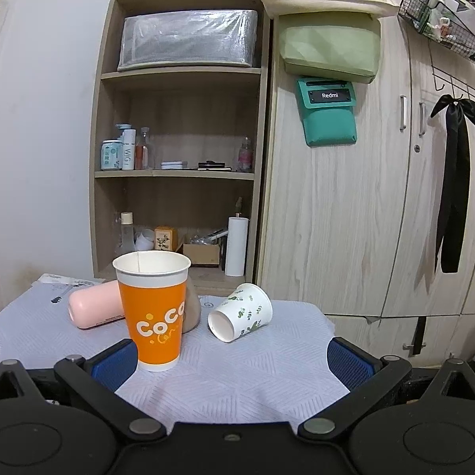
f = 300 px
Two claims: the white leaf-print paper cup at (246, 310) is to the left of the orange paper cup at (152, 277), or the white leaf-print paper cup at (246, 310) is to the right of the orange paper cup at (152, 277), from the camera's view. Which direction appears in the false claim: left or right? left
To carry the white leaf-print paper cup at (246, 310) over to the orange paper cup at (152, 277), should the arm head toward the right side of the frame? no
